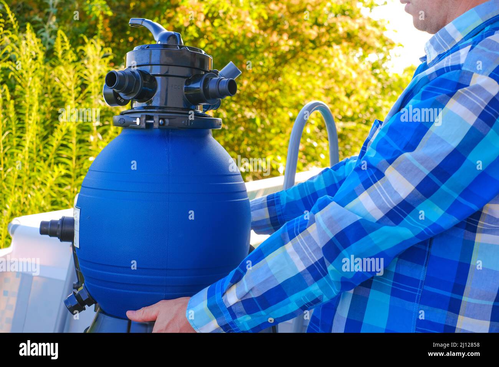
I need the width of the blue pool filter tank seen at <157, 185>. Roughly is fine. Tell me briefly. Looks like 0.3 m.
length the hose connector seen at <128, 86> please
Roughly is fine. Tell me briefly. Somewhere around 0.1 m.
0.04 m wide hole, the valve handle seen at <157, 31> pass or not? Yep.
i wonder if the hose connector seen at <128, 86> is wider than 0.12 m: Nope.
